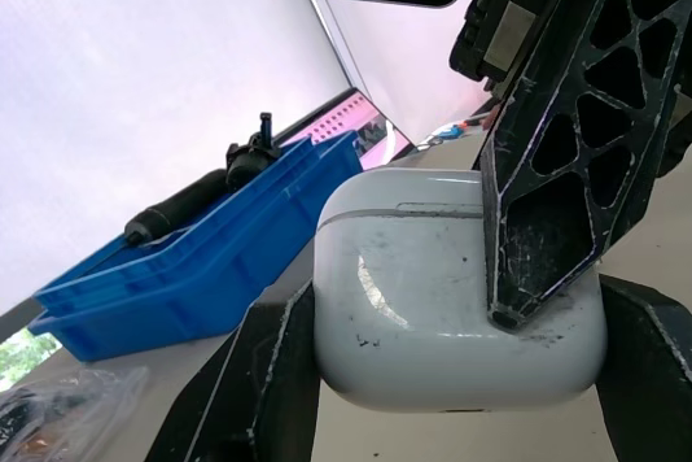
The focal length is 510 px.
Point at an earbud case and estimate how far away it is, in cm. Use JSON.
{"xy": [402, 295], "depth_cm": 8.1}
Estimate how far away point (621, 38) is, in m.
0.088
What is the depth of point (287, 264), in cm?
49.3
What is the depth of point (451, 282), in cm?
8.3
